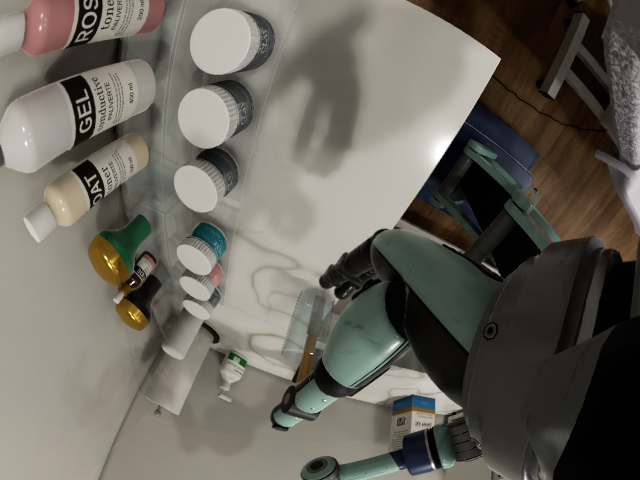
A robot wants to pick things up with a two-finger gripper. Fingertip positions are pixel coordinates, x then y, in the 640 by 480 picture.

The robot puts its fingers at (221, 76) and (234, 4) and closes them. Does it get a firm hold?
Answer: Yes

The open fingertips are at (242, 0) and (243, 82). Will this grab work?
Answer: Yes

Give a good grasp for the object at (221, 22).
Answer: [[232, 5], [236, 79]]

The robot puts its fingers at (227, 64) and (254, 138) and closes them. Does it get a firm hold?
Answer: No

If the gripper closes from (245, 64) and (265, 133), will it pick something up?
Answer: No

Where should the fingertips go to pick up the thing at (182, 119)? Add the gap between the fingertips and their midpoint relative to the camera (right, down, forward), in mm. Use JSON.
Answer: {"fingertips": [[204, 77], [231, 146]], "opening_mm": 88, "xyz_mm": [-113, -141, 245]}

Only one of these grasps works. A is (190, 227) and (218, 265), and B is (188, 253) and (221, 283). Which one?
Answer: A

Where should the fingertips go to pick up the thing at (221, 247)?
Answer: [[182, 230], [223, 264]]

